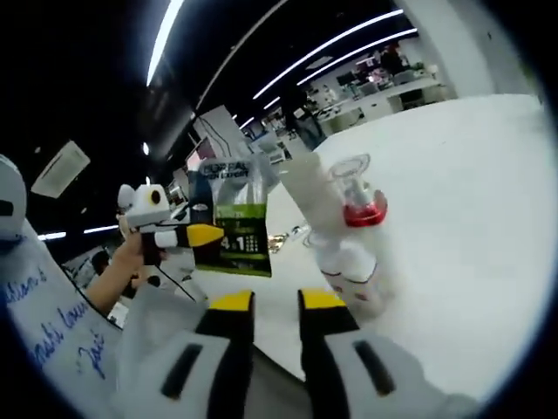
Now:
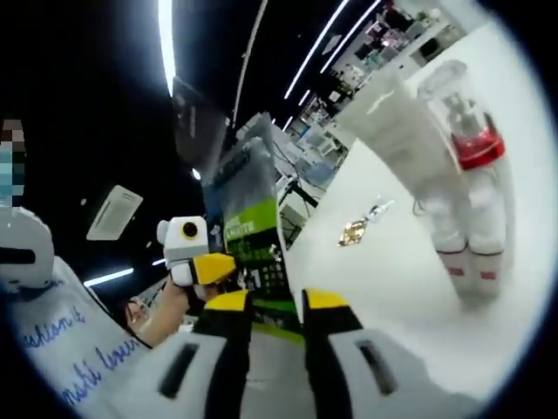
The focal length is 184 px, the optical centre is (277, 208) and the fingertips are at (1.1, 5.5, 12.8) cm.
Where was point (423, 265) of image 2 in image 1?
[320, 279]
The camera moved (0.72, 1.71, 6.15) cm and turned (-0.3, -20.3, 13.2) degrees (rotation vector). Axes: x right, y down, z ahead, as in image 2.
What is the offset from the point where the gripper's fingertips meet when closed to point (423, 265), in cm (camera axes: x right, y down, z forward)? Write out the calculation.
Same point in image 1: (320, 279)
Lens distortion: too large to triangulate
Depth ≈ 15.6 cm
Right of the camera ≈ 17.0 cm
Down from the camera ≈ 6.7 cm
Offset = (right, down, depth) − fingertips = (17.0, 6.7, 15.6) − (1.1, 5.5, 12.8) = (15.9, 1.2, 2.8) cm
Between the fingers? no
